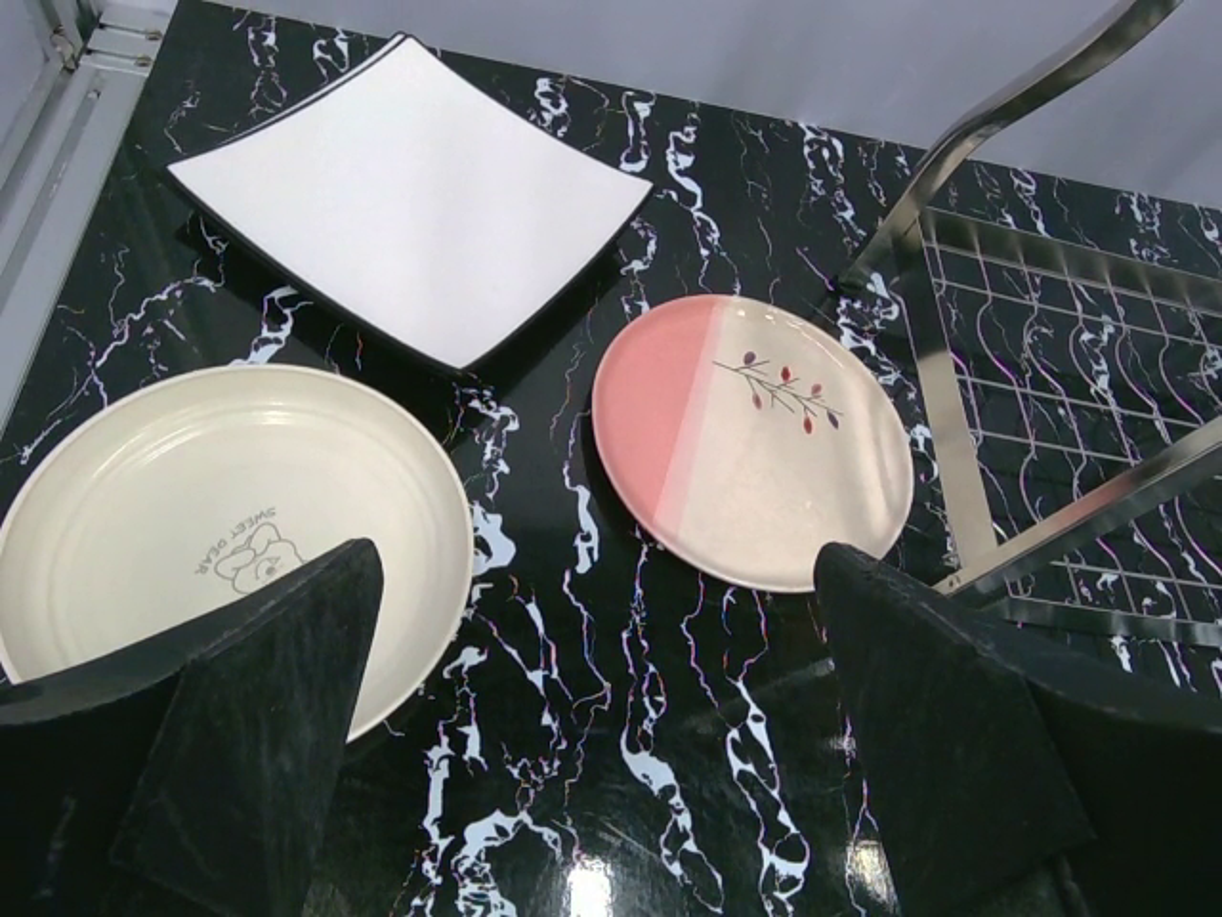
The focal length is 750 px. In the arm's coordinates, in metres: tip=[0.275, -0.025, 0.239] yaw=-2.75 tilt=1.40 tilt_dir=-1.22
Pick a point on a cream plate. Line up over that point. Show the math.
Cream plate: at (749, 438)
Where the gripper would land: (488, 754)
Gap right in the picture ≈ 0.142 m
Gap up in the picture ≈ 0.190 m
Picture right, in the arm's axes = (cos(yaw), sin(yaw)) = (cos(-2.75), sin(-2.75)) = (-0.924, -0.382)
Picture up, in the arm's axes = (-sin(yaw), cos(yaw)) = (0.382, -0.924)
Move = gap right × picture right + gap up × picture up = 0.142 × (-0.924, -0.382) + 0.190 × (0.382, -0.924) = (-0.059, -0.230) m
New position = tip + move = (0.275, -0.025) + (-0.059, -0.230) = (0.216, -0.255) m
Distance to move = √((-0.059)² + (-0.230)²) = 0.237 m
Already lined up (within 0.02 m)? 0.237 ≥ 0.02, so no
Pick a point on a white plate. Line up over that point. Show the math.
White plate: at (226, 476)
Where the gripper would land: (488, 754)
Gap right in the picture ≈ -0.141 m
Gap up in the picture ≈ 0.120 m
Picture right, in the arm's axes = (cos(yaw), sin(yaw)) = (cos(-2.75), sin(-2.75)) = (-0.924, -0.382)
Picture up, in the arm's axes = (-sin(yaw), cos(yaw)) = (0.382, -0.924)
Move = gap right × picture right + gap up × picture up = -0.141 × (-0.924, -0.382) + 0.120 × (0.382, -0.924) = (0.176, -0.057) m
New position = tip + move = (0.275, -0.025) + (0.176, -0.057) = (0.451, -0.082) m
Distance to move = √(0.176² + (-0.057)²) = 0.185 m
Already lined up (within 0.02 m)? 0.185 ≥ 0.02, so no
